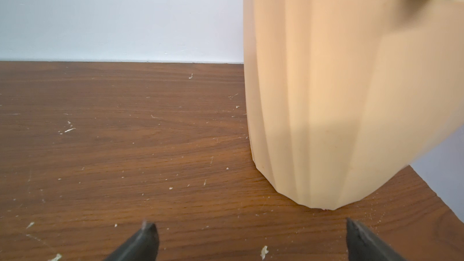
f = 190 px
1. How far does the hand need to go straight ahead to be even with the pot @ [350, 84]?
1.2 in
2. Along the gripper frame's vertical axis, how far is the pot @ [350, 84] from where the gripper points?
up by 2.4 in
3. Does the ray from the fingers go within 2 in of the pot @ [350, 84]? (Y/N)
N
